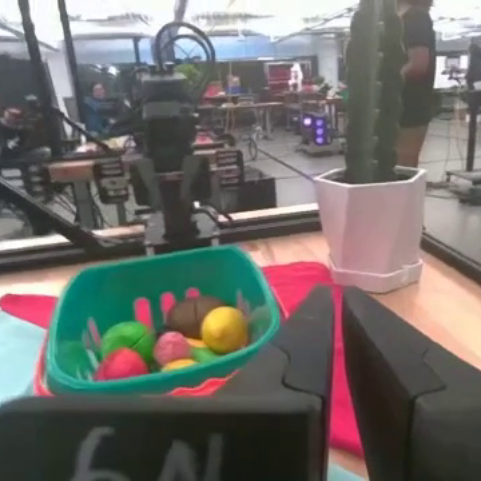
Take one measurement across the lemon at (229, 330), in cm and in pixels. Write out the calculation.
Real size ~ 4.0 cm
Edge pixels: (202, 330), (246, 330)
Size in pixels = 246 - 202 = 44 px
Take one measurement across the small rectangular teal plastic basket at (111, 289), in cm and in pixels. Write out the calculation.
Real size ~ 15.7 cm
Edge pixels: (49, 341), (277, 306)
Size in pixels = sqrt((277 - 49)**2 + (341 - 306)**2) = 231 px
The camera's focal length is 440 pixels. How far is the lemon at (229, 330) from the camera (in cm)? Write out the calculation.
Distance from the camera = focal length * real size / size in pixels = 440 * 4.0 / 44 = 40.0 cm
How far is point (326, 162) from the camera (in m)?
4.960
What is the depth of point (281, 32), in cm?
470.2
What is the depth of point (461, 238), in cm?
341.0
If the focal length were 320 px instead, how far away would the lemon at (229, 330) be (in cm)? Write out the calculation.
Distance from the camera = focal length * real size / size in pixels = 320 * 4.0 / 44 = 29.1 cm
